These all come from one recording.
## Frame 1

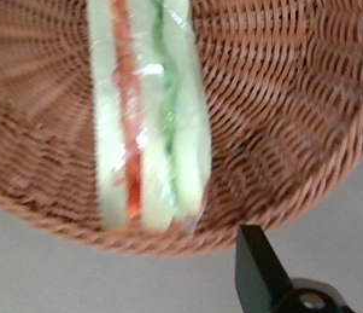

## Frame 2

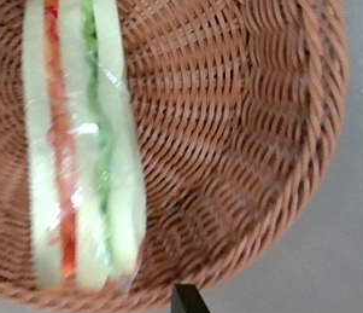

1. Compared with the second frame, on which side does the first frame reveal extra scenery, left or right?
Left.
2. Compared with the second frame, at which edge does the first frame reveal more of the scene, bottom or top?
Bottom.
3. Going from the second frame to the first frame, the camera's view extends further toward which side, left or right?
Left.
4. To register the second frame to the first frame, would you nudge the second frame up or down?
Up.
